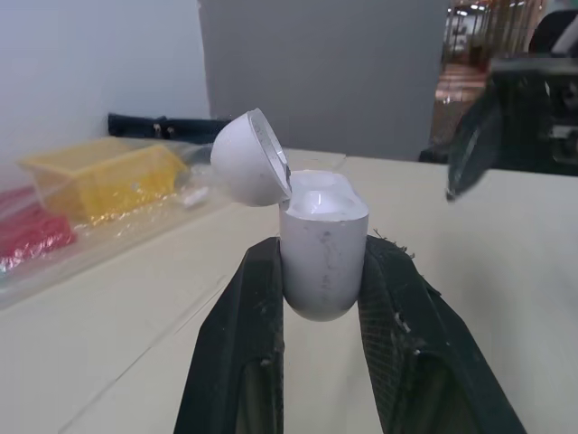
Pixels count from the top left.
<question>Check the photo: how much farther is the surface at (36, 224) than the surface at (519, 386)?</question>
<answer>14.6 centimetres</answer>
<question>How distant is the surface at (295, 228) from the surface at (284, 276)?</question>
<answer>1.4 centimetres</answer>
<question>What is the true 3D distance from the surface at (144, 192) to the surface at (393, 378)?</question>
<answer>45.5 centimetres</answer>
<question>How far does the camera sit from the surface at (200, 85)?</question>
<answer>90.7 centimetres</answer>
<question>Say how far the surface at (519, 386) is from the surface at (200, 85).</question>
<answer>90.0 centimetres</answer>
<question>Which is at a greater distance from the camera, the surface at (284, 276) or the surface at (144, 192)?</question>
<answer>the surface at (144, 192)</answer>
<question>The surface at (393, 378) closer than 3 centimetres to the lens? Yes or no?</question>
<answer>no</answer>
